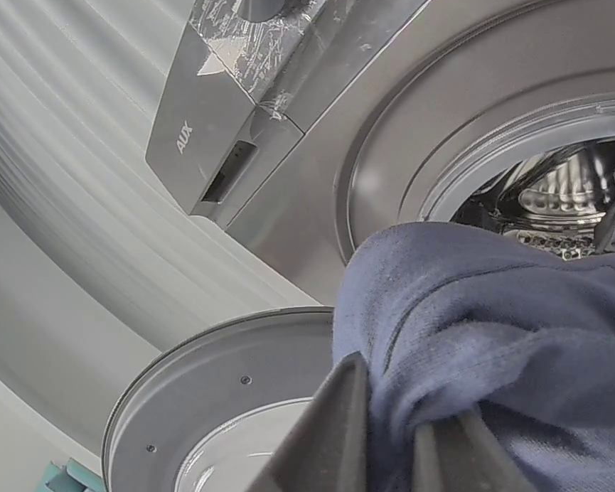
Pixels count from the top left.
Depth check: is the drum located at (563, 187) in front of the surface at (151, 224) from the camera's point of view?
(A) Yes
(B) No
A
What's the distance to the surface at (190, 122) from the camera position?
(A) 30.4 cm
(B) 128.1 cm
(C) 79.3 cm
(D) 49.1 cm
A
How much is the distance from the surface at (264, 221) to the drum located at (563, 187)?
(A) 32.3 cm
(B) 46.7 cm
B
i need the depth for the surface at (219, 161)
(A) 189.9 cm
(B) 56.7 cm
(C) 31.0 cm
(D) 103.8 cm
C
